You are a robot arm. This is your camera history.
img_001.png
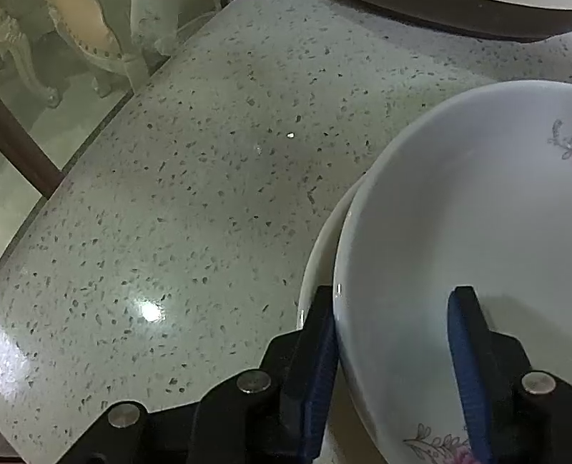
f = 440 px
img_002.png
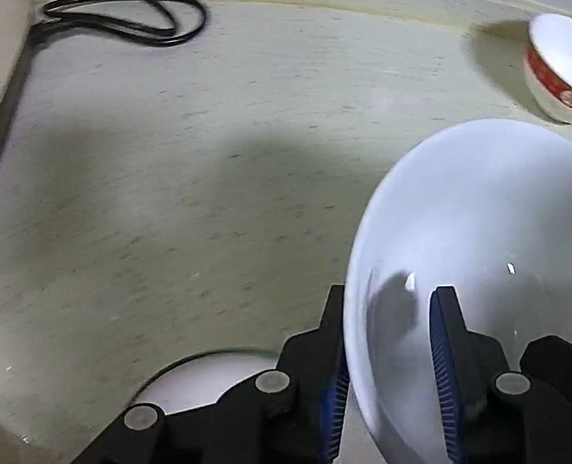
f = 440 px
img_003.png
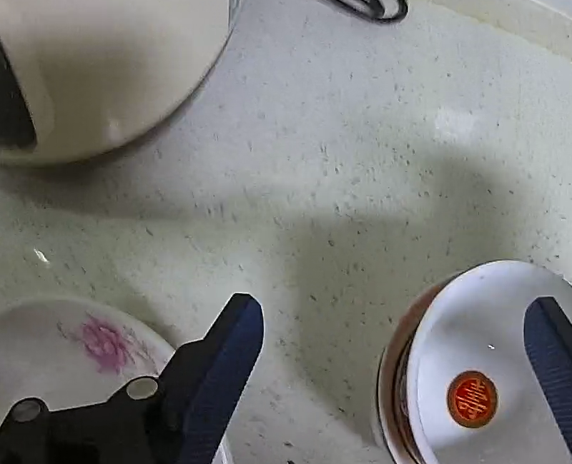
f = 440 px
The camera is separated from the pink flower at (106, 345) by 0.170 m.
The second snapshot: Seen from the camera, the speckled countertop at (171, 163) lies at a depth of 0.254 m.
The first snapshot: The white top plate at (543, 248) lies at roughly 0.137 m from the camera.
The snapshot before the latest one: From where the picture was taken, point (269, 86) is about 0.285 m away.
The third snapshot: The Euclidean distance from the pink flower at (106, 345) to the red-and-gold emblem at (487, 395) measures 0.164 m.
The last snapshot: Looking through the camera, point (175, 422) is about 0.076 m away.
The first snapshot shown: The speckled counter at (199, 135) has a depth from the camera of 0.217 m.
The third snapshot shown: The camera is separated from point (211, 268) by 0.215 m.
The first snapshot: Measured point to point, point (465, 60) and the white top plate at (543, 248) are 0.129 m apart.
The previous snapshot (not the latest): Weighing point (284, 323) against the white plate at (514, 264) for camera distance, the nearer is the white plate at (514, 264).
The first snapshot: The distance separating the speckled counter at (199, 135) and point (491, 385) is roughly 0.183 m.
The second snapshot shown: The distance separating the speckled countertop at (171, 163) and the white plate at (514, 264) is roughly 0.198 m.
